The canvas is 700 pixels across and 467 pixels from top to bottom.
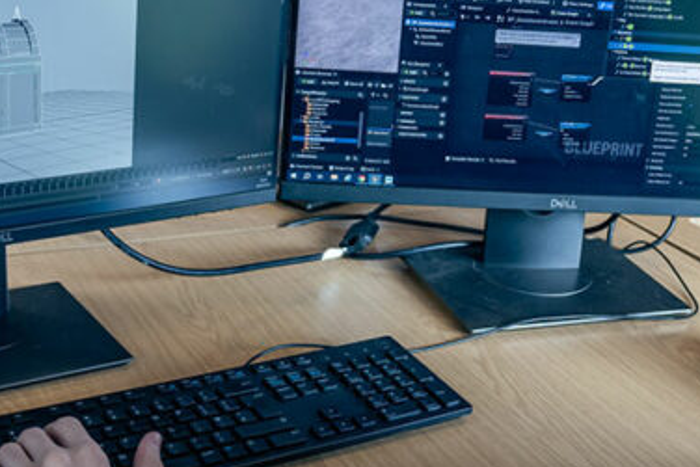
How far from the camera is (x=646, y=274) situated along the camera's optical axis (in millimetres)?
1537

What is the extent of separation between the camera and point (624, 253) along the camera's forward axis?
5.25 feet

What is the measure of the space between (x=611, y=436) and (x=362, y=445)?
0.24m

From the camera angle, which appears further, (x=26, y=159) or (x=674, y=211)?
(x=674, y=211)

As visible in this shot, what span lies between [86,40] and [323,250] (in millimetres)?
464

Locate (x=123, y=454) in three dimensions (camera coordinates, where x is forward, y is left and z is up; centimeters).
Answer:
(106, 19, -19)

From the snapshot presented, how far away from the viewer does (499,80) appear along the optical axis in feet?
4.45

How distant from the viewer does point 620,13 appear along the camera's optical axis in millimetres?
1344

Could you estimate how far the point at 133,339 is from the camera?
1.30 meters

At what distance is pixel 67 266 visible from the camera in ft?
4.79

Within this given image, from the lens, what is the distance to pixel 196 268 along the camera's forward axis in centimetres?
148

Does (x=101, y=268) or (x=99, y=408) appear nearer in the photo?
(x=99, y=408)

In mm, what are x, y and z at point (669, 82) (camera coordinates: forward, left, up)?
(1381, -360, 170)

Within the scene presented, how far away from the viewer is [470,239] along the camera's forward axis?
62.6 inches

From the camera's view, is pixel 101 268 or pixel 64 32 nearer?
pixel 64 32

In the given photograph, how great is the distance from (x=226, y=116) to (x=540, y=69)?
35 cm

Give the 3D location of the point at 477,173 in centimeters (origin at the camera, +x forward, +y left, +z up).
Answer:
(140, -14, 7)

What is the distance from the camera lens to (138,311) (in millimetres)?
1365

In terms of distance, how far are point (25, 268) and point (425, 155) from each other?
18.8 inches

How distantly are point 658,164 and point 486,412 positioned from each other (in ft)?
1.30

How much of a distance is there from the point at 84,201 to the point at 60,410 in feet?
0.76
